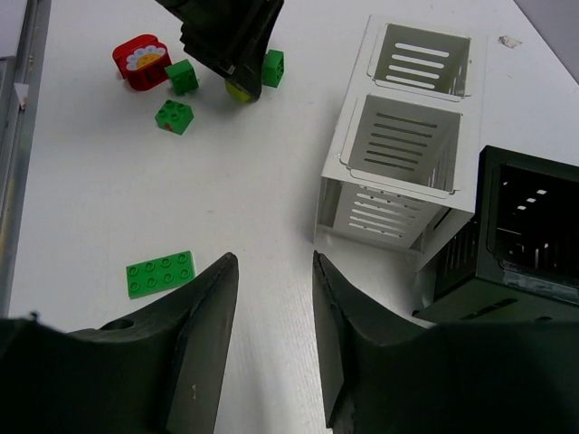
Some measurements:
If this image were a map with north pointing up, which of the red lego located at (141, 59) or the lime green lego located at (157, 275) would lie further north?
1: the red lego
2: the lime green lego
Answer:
1
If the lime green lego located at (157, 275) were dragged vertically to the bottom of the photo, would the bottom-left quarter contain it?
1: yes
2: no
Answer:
1
